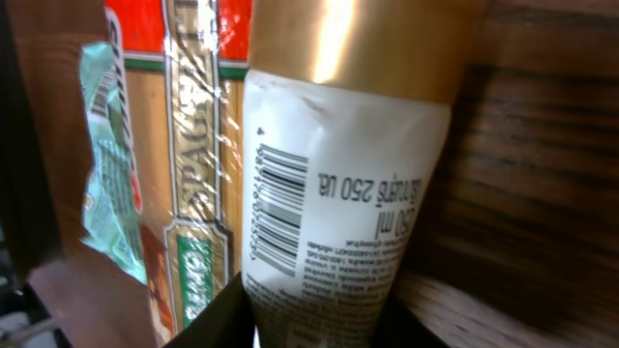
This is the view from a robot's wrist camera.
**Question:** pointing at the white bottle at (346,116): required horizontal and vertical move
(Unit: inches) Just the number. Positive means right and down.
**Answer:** [0.3, -2.3]

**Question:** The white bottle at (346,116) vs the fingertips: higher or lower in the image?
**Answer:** higher

